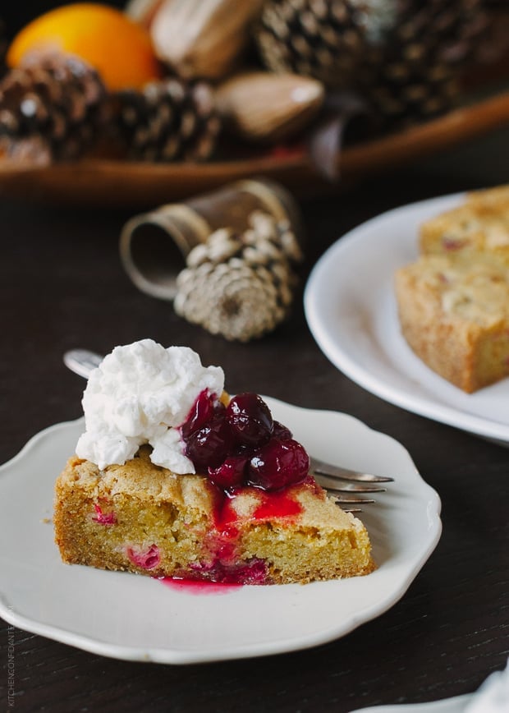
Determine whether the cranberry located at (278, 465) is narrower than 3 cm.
yes
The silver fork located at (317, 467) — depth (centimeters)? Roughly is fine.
46 cm
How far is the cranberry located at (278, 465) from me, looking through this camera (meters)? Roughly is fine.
0.42 m
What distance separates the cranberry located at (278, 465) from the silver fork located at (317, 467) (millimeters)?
35 mm
